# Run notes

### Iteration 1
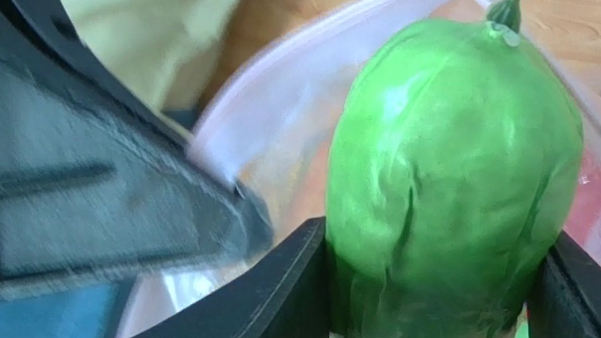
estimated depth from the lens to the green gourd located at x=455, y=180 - 10 cm

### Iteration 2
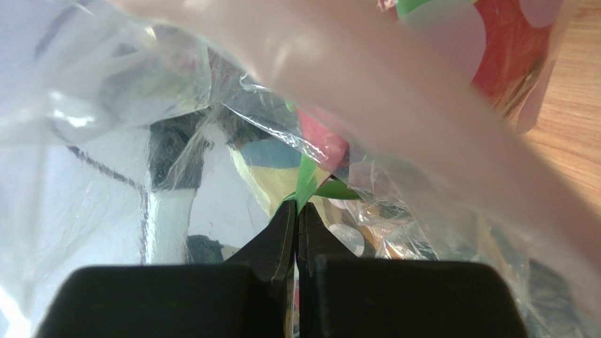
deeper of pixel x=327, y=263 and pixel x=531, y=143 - pixel x=531, y=143
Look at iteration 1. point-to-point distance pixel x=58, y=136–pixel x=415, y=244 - 9 cm
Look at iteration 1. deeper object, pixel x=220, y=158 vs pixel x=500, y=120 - pixel x=220, y=158

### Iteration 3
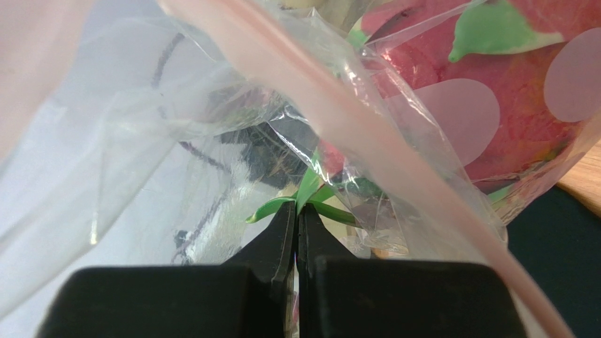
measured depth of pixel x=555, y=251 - 31 cm

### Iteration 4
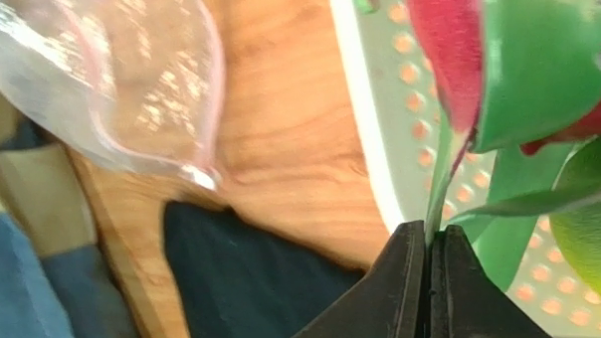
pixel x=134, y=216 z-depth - 64 cm
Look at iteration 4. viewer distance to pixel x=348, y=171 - 39 cm
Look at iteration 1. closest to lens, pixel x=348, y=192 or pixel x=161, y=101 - pixel x=348, y=192
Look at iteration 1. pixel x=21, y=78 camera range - 15 cm
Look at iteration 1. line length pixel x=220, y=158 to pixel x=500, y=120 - 7 cm
